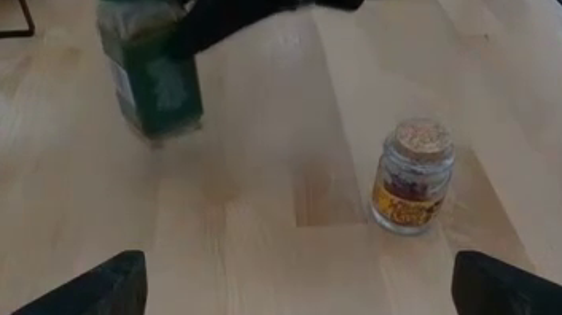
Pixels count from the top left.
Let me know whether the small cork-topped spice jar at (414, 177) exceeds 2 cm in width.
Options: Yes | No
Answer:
Yes
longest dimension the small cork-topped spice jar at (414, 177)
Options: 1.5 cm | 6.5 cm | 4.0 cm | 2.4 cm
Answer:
6.5 cm
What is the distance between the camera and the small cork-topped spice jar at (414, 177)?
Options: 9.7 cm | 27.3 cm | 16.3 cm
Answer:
27.3 cm
